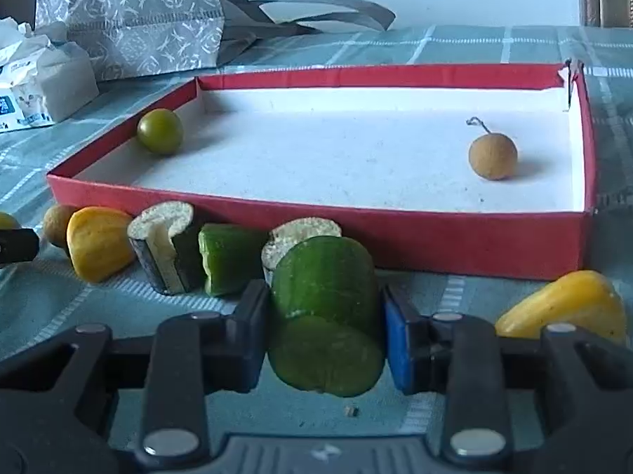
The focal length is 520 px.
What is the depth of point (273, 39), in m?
0.669
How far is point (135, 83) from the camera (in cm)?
60.4
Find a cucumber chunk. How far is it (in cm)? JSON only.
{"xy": [328, 316], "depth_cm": 11.1}
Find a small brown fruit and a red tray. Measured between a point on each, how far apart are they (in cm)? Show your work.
Small brown fruit: pixel (492, 156), depth ≈ 26.8 cm
Red tray: pixel (456, 246), depth ≈ 20.7 cm
Difference across the image ≈ 5.2 cm
Depth difference = 26.8 − 20.7 = 6.1 cm
Total distance = √(difference across the image² + depth difference²) = √(5.2² + 6.1²) = 8.0 cm
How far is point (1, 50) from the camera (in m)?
0.511
